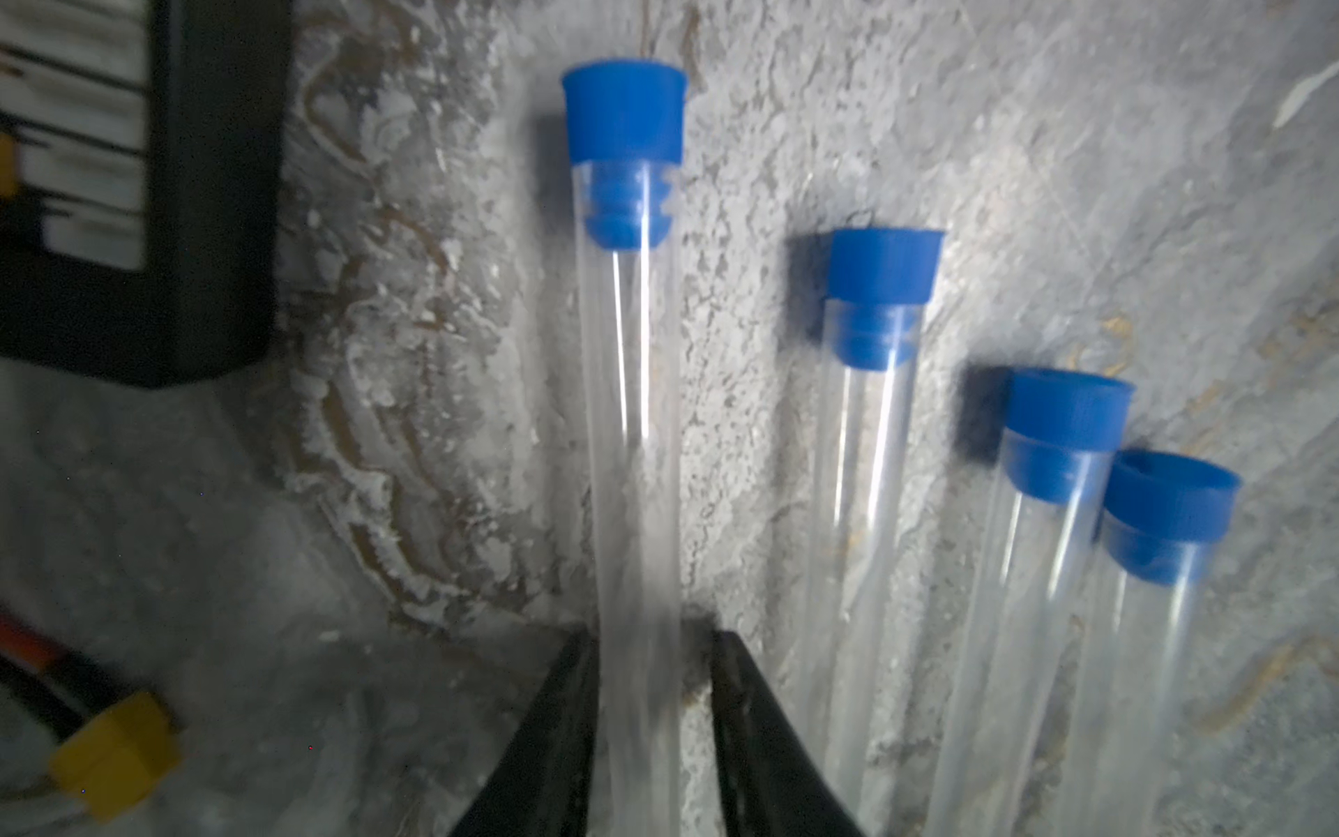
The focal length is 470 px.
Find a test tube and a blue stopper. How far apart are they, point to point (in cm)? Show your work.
Test tube: at (1067, 408), depth ~ 7.7 cm
Blue stopper: at (1169, 495), depth ~ 8.3 cm
Offset across the image ~ 2.7 cm
Depth offset = 8.3 - 7.7 = 0.6 cm
Distance = sqrt(offset across the image**2 + depth offset**2) = sqrt(2.7**2 + 0.6**2) = 2.8 cm
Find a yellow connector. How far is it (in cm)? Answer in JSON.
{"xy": [109, 765], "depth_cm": 8.5}
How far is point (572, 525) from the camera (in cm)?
8.9
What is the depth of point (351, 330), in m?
0.079
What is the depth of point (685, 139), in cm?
7.5
